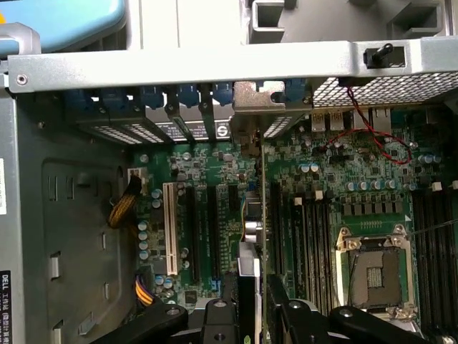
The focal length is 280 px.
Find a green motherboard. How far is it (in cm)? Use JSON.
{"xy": [215, 179], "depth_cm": 27.7}
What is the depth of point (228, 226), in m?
0.276
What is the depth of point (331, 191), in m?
0.261
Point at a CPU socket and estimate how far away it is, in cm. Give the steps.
Position in the image: (375, 269)
Opposite edges: (372, 236), (376, 312)
Span in the image = √((376 - 372)² + (312 - 236)²) = 76 px
Real span ≈ 7.5 cm
Depth = focal length × real span / span in the image = 280 × 7.5 / 76 = 27.6 cm
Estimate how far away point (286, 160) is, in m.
0.280
